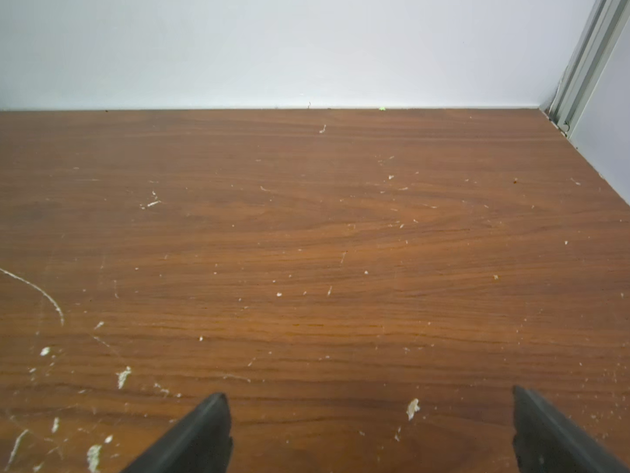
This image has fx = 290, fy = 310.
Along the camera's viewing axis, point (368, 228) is 27 cm out.
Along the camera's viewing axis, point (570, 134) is 38 cm out.
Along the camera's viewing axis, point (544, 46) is 37 cm out.
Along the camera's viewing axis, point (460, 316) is 20 cm out.
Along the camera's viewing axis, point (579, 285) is 20 cm out.
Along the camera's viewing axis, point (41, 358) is 21 cm out.
